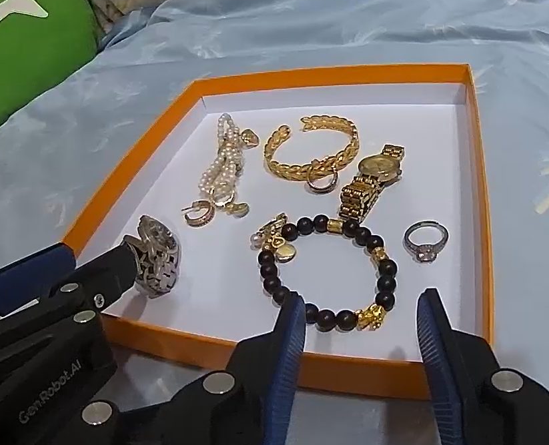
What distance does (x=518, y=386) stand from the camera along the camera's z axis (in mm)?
67

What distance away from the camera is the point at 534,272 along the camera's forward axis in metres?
0.151

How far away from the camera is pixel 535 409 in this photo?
0.198ft

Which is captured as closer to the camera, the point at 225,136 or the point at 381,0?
the point at 225,136

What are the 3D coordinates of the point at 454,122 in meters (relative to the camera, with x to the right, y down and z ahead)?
(0.112, -0.064, 0.238)

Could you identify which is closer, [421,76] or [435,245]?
[435,245]

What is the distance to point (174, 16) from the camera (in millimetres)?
496

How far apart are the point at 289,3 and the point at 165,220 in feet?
0.993

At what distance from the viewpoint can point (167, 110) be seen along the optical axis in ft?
0.939

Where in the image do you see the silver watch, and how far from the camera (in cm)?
(156, 265), 20.1 cm

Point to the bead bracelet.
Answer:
[331,274]

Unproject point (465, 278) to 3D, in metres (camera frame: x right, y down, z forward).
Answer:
(0.080, 0.025, 0.161)

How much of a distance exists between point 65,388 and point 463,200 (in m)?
0.188

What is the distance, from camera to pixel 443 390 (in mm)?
79

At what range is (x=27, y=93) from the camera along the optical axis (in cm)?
51.5

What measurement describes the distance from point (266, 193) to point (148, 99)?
22.6cm

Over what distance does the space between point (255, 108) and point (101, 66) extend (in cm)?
29.6

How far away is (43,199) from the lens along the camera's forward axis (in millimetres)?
311

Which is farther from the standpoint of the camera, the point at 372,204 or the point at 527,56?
the point at 527,56
